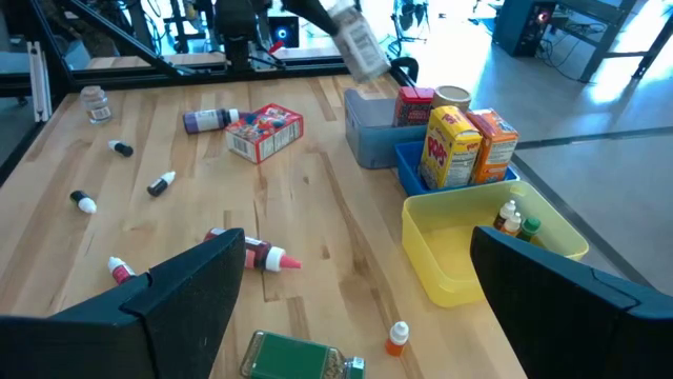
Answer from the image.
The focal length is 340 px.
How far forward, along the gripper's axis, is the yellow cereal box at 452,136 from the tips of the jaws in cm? 32.8 cm
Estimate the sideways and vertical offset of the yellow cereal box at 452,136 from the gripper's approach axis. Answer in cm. 13.8 cm right / 3.5 cm down
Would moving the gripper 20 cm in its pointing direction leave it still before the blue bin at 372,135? yep
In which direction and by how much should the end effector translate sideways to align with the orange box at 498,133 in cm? 19.8 cm right
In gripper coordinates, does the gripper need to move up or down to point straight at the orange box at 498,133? down
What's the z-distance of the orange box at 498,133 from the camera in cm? 43.0 cm
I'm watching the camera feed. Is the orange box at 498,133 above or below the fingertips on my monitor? above
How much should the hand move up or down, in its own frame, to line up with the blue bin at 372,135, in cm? 5.1 cm down
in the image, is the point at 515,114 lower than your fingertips nope
